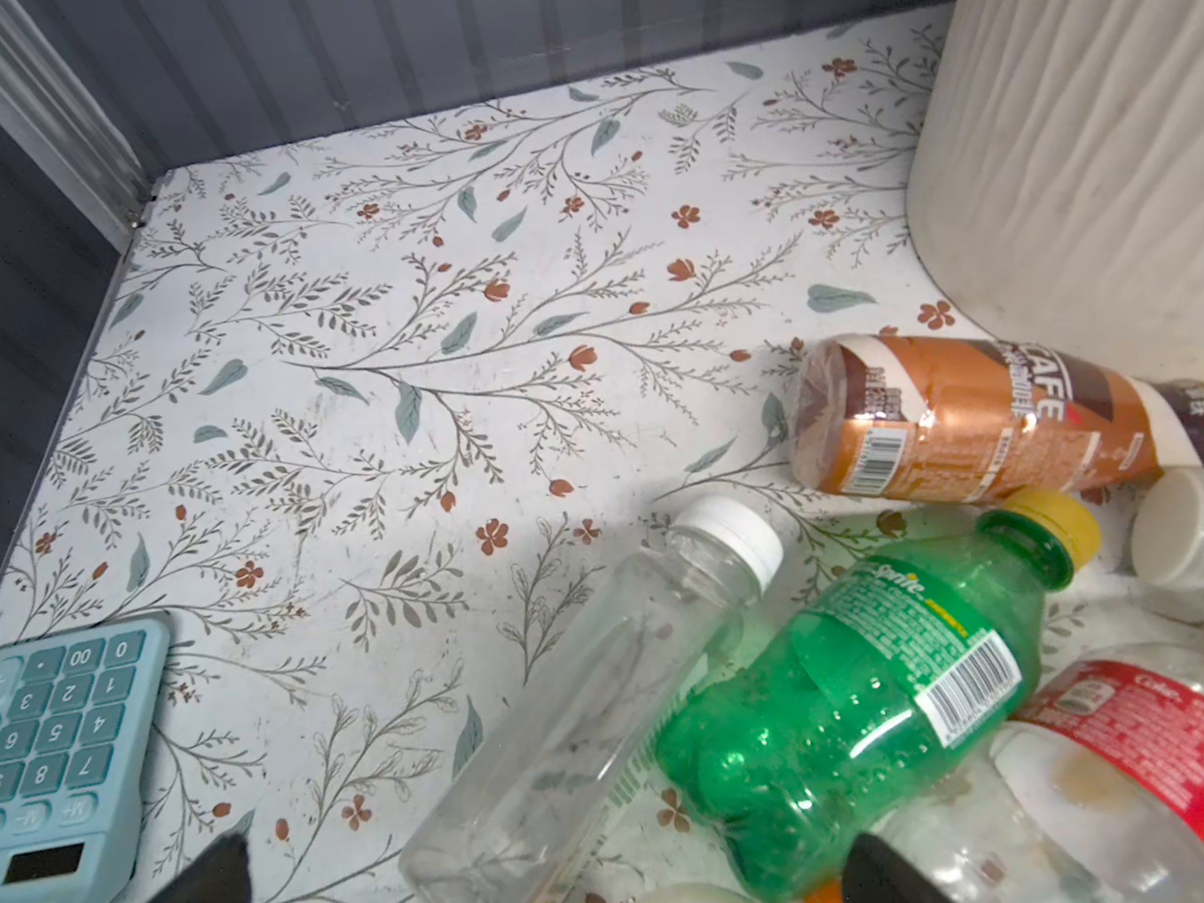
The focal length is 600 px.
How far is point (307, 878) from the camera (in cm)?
23.8
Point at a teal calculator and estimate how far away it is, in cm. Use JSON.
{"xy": [1, 853], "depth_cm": 24.1}
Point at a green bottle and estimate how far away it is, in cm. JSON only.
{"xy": [906, 665], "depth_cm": 17.2}
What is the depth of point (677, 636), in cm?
18.5
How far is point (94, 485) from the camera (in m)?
0.350
